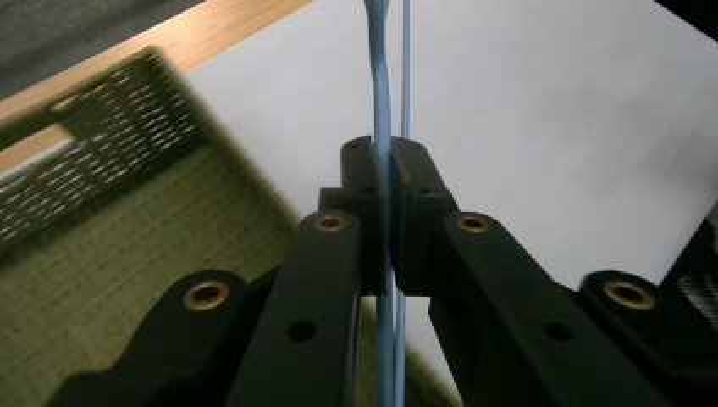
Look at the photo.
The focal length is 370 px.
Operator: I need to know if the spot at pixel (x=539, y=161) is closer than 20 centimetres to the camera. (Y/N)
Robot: N.
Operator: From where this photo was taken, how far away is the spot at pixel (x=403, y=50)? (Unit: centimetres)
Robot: About 44.1 centimetres.
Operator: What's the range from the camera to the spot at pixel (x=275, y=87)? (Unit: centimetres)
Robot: About 40.1 centimetres.
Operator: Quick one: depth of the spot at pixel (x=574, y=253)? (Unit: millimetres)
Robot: About 369 millimetres.
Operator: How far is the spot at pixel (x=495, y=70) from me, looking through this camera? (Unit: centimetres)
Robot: About 44.7 centimetres.
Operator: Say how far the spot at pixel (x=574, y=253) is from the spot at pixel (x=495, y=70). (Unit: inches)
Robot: About 9.1 inches.
